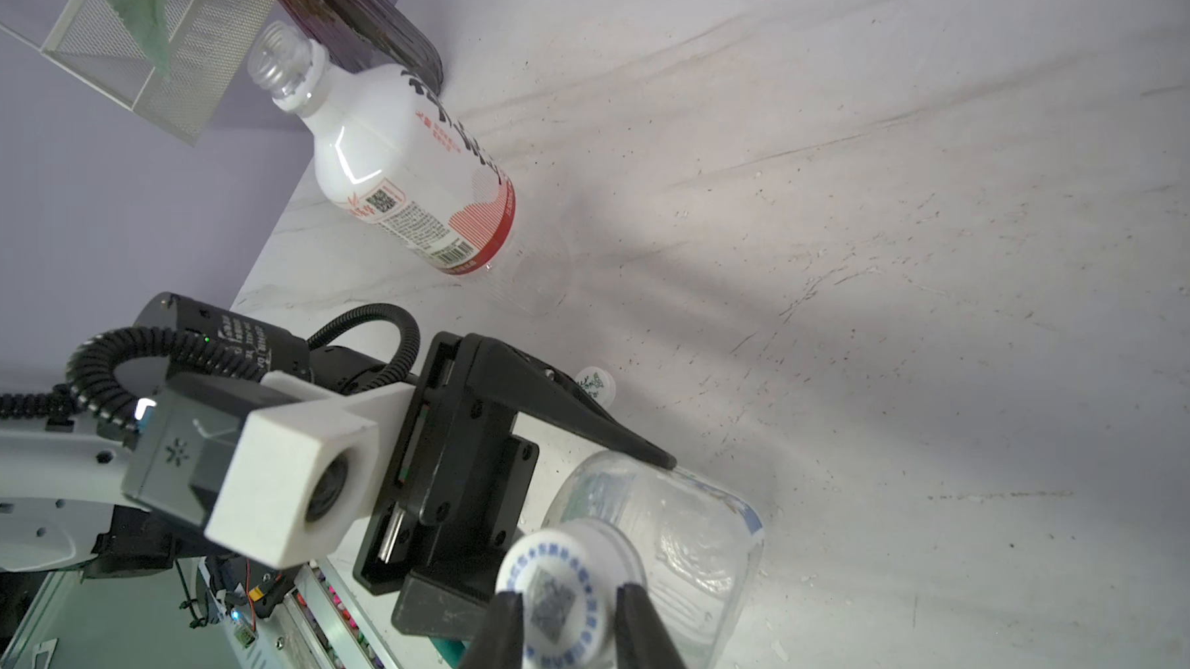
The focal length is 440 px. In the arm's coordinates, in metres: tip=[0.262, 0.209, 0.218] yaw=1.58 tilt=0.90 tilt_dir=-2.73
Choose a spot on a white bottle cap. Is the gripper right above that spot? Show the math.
White bottle cap: pixel (569, 564)
Where the gripper would land: (715, 561)
Gap right in the image: about 0.000 m
Gap up in the image: about 0.009 m
Image right, in the arm's axes = (cos(yaw), sin(yaw)) = (cos(1.58), sin(1.58)) = (-0.009, 1.000)
Image up, in the arm's axes = (-sin(yaw), cos(yaw)) = (-1.000, -0.009)
Move = gap right * image right + gap up * image up = 0.000 * (-0.009, 1.000) + 0.009 * (-1.000, -0.009) = (-0.009, 0.000) m
Goal = tip + move = (0.262, 0.209) + (-0.009, 0.000) = (0.253, 0.209) m
Distance to move = sqrt((-0.009)^2 + 0.000^2) = 0.009 m
Lined up (within 0.02 m)? 0.009 < 0.02, so yes
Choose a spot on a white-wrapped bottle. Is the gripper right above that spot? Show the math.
White-wrapped bottle: pixel (402, 167)
Where the gripper would land: (715, 561)
Gap right in the image: about -0.098 m
Gap up in the image: about 0.165 m
Image right, in the arm's axes = (cos(yaw), sin(yaw)) = (cos(1.58), sin(1.58)) = (-0.009, 1.000)
Image up, in the arm's axes = (-sin(yaw), cos(yaw)) = (-1.000, -0.009)
Move = gap right * image right + gap up * image up = -0.098 * (-0.009, 1.000) + 0.165 * (-1.000, -0.009) = (-0.164, -0.099) m
Goal = tip + move = (0.262, 0.209) + (-0.164, -0.099) = (0.098, 0.110) m
Distance to move = sqrt((-0.164)^2 + (-0.099)^2) = 0.192 m
Lined up (within 0.02 m)? 0.192 >= 0.02, so no
